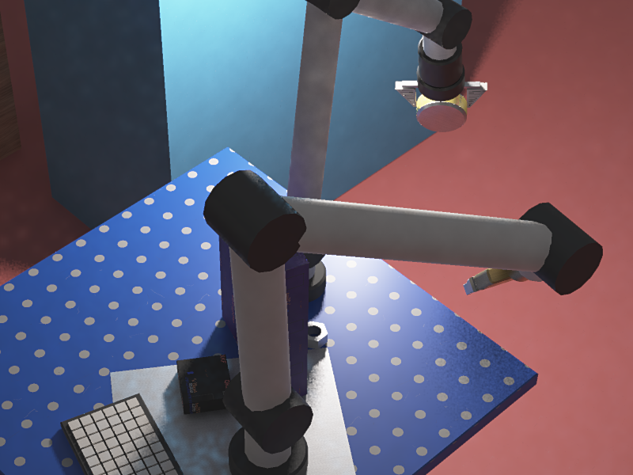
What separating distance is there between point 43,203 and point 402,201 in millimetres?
847

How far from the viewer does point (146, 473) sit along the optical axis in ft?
7.609

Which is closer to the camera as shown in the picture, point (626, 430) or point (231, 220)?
point (231, 220)

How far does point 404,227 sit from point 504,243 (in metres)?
0.157

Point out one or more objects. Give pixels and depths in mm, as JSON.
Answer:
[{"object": "can", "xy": [441, 113], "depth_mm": 2632}, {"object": "nut", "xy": [318, 331], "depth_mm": 2532}]

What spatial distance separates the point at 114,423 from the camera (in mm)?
2383

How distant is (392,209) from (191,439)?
55.8cm

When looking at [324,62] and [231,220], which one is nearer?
[231,220]

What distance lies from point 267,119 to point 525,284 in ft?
2.304

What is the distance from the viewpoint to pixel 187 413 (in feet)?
7.932

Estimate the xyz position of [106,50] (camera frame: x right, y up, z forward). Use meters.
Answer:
(-0.420, 0.374, 3.141)

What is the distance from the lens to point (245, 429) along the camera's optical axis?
2253 millimetres

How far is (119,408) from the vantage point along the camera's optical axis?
2403mm

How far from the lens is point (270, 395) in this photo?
2.186m

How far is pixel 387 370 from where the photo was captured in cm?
248.8

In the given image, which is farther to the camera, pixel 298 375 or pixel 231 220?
pixel 298 375

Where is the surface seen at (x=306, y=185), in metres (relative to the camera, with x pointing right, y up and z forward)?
(-0.015, 0.080, 2.433)

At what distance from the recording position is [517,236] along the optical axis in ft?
6.974
